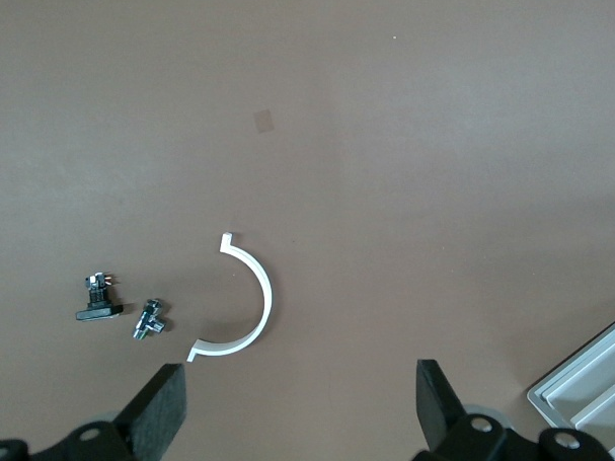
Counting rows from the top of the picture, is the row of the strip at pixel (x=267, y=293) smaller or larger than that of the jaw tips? Smaller.
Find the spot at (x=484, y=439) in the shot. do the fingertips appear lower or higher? Higher.
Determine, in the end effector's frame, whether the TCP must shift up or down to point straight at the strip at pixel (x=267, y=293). Down.
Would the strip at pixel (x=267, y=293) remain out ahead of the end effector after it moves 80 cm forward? No.
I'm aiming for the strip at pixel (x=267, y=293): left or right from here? Left.
